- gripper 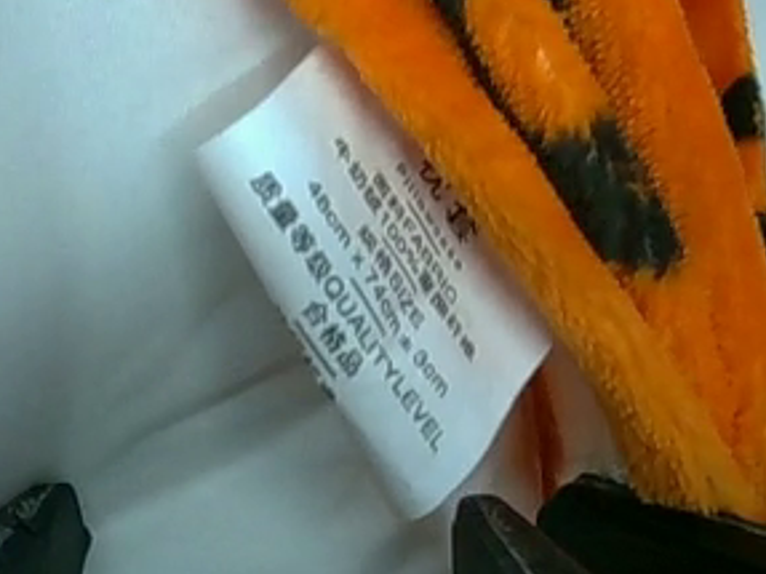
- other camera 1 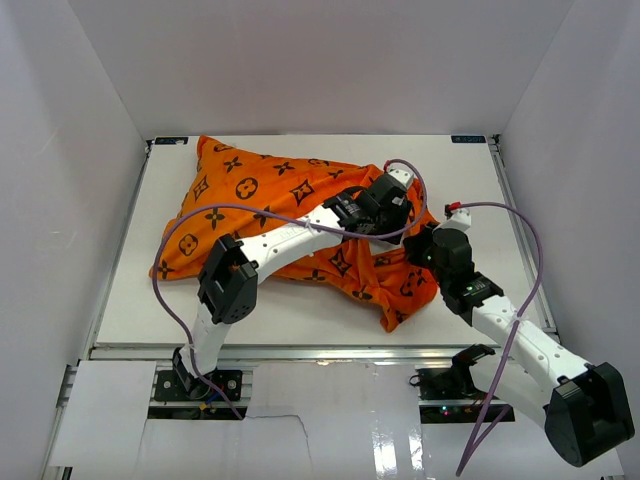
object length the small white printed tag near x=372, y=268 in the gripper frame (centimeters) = 5.0
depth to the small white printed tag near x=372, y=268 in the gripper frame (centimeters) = 12.2
